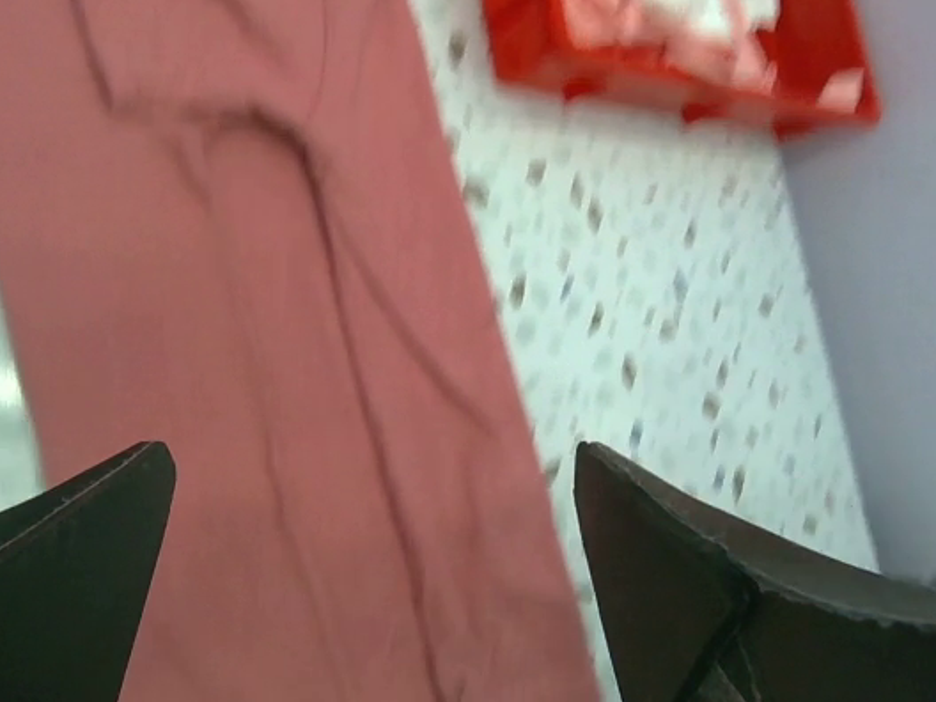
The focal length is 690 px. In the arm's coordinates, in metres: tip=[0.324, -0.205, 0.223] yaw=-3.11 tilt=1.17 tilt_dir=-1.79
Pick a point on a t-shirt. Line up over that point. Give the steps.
T-shirt: at (240, 357)
Where the gripper would land: (153, 492)
Gap right in the image ≈ 0.035 m
Gap up in the image ≈ 0.068 m
Image right, in the arm's axes = (cos(yaw), sin(yaw)) = (cos(-3.11), sin(-3.11)) = (-1.000, -0.032)
Image up, in the arm's axes = (-sin(yaw), cos(yaw)) = (0.032, -1.000)
Move = gap right · image right + gap up · image up = 0.035 · (-1.000, -0.032) + 0.068 · (0.032, -1.000) = (-0.033, -0.069) m
Goal = tip + move = (0.324, -0.205) + (-0.033, -0.069) = (0.291, -0.274) m
Length of the move = √((-0.033)² + (-0.069)²) = 0.076 m
Lined up already (within 0.02 m)? 0.076 ≥ 0.02, so no
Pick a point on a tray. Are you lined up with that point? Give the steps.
Tray: at (539, 36)
Where the gripper would land: (153, 492)
Gap right in the image ≈ 0.192 m
Gap up in the image ≈ 0.283 m
Image right, in the arm's axes = (cos(yaw), sin(yaw)) = (cos(-3.11), sin(-3.11)) = (-1.000, -0.032)
Image up, in the arm's axes = (-sin(yaw), cos(yaw)) = (0.032, -1.000)
Move = gap right · image right + gap up · image up = 0.192 · (-1.000, -0.032) + 0.283 · (0.032, -1.000) = (-0.183, -0.289) m
Goal = tip + move = (0.324, -0.205) + (-0.183, -0.289) = (0.141, -0.494) m
Length of the move = √((-0.183)² + (-0.289)²) = 0.342 m
Lined up (within 0.02 m)? 0.342 ≥ 0.02, so no
